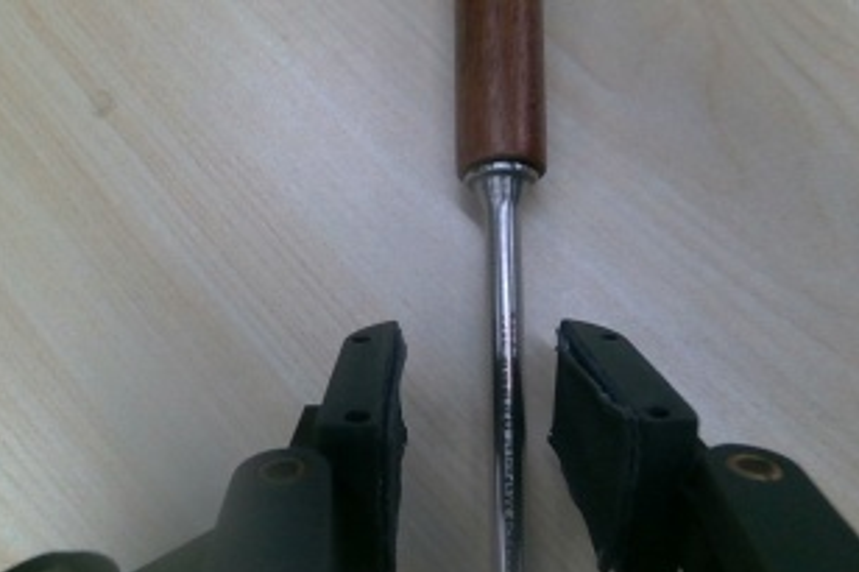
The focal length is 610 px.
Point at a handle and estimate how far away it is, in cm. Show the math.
Location: (497, 104)
Endpoints: (458, 89), (542, 89)
Span in the image = 542 - 458 = 84 px
Actual span: about 1.5 cm
Depth = focal length * actual span / span in the image = 610 * 1.5 / 84 = 10.9 cm
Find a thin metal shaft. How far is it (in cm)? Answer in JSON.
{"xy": [497, 179], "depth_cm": 11.2}
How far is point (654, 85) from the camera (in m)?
0.12
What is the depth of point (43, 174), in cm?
13.3
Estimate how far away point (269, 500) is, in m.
0.06
